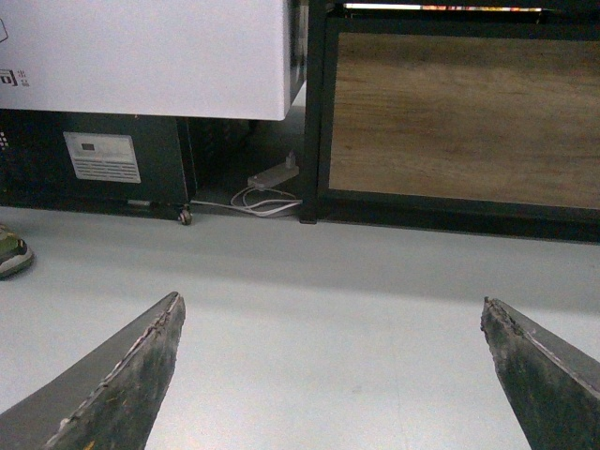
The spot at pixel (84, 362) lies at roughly 7.1 centimeters from the camera.
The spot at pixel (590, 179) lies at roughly 94.9 centimeters from the camera.
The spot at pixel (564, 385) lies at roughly 7.3 centimeters from the camera.
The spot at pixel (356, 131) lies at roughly 96.7 centimeters from the camera.
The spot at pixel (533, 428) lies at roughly 8.1 centimeters from the camera.
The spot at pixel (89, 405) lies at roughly 6.2 centimeters from the camera.
